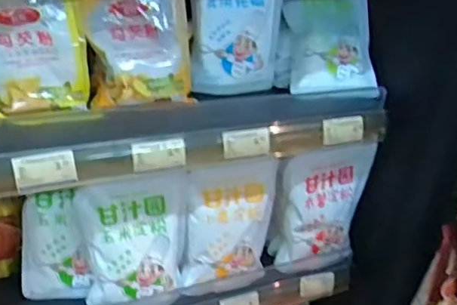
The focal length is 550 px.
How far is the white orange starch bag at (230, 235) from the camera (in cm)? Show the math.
Edge pixels: (234, 161), (225, 290)
True span ≈ 19.6 cm
Span in the image = √((234 − 225)² + (290 − 161)²) = 129 px
Distance from the camera = focal length × true span / span in the image = 550 × 19.6 / 129 = 83.6 cm
